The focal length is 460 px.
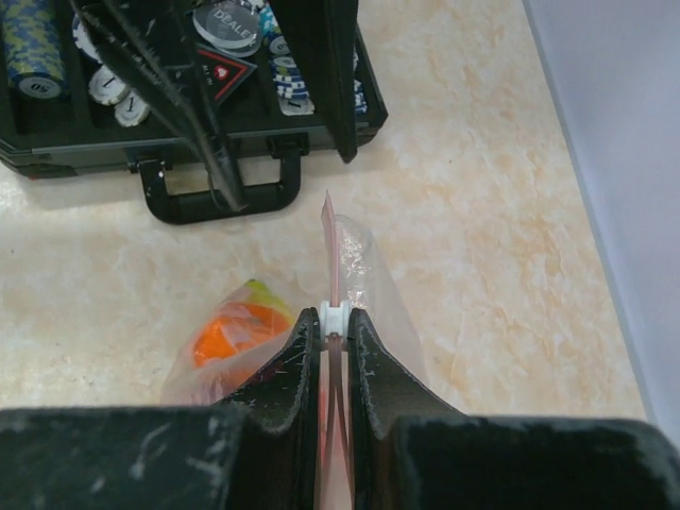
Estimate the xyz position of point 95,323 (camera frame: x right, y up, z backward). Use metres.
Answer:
(-0.197, -0.055, -0.371)

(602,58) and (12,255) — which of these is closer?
(12,255)

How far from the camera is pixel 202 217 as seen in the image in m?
0.41

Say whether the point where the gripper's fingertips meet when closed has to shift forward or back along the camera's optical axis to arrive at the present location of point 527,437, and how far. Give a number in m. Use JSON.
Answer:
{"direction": "back", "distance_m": 0.117}

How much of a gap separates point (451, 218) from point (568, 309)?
181mm

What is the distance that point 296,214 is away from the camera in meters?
0.45

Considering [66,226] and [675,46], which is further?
[675,46]

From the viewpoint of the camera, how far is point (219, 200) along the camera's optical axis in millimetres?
408

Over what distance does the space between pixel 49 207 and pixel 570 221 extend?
56.6 cm

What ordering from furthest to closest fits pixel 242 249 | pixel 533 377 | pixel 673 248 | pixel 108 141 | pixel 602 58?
pixel 602 58, pixel 673 248, pixel 533 377, pixel 242 249, pixel 108 141

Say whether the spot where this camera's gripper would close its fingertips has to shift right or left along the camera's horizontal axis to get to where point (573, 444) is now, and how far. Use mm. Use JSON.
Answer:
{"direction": "right", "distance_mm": 17}

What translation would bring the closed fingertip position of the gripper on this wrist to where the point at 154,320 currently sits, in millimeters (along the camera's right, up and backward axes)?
(-154, -33, -237)

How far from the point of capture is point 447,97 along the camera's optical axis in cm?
56.4

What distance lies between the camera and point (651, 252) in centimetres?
54.5

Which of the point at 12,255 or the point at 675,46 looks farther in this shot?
the point at 675,46

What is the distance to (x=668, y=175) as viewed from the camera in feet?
1.71

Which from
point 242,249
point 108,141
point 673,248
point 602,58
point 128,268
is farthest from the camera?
point 602,58

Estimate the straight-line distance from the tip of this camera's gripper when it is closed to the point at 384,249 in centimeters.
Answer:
33.0

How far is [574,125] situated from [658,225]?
179mm

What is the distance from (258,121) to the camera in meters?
0.41

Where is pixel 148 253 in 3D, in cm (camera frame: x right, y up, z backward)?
(-16.5, 0.1, -39.9)

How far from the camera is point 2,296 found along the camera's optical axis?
0.36 meters

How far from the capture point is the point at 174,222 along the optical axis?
404 millimetres

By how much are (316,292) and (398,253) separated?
0.10 meters

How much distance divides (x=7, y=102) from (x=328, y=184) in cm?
27.4

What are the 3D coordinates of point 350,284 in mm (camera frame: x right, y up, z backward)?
(3, -10, -155)

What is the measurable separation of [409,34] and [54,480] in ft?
2.05
